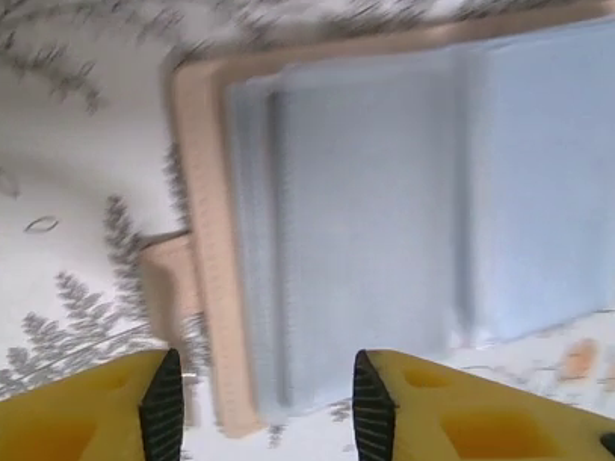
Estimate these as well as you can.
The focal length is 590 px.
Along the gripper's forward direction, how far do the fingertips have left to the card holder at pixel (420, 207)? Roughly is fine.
About 0.08 m.
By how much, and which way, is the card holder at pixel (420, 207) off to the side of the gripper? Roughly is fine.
Something like 0.05 m right.
